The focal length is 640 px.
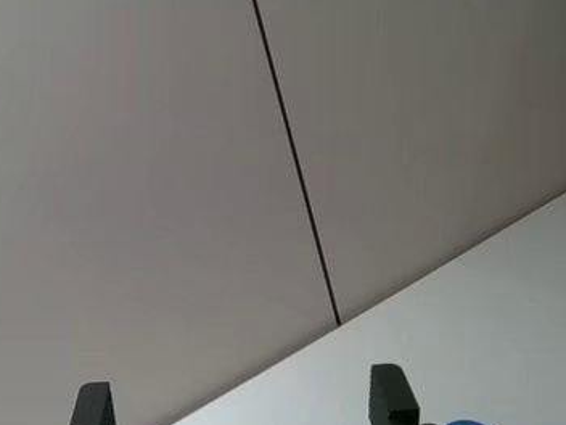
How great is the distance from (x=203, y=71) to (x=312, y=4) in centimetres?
12.0

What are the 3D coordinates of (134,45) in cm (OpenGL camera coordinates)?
(-11.4, 12.8, -47.2)

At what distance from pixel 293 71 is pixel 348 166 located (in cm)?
10.7

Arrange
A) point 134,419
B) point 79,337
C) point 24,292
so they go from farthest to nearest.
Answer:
point 134,419 → point 79,337 → point 24,292

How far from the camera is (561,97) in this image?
2.434ft

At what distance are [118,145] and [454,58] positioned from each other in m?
0.36

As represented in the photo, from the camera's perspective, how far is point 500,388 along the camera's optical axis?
50.6 centimetres

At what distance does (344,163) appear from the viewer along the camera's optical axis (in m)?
0.60

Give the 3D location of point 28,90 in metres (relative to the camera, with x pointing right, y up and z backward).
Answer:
(-0.184, 0.087, -0.436)

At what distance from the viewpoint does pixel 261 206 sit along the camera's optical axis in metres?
0.56

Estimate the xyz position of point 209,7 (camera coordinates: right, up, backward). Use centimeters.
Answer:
(-5.9, 16.5, -49.8)

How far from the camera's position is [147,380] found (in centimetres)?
53.4

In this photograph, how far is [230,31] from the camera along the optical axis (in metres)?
0.51

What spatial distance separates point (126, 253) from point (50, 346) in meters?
0.09

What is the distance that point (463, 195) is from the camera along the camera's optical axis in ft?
2.27

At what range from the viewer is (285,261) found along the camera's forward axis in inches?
23.09

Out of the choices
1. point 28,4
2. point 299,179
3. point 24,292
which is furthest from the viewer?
point 299,179

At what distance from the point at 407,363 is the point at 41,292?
30.7 cm

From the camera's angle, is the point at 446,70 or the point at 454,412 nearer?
the point at 454,412

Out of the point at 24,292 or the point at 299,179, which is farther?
the point at 299,179

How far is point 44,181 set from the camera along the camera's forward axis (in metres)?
0.46

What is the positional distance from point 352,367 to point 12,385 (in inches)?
11.08
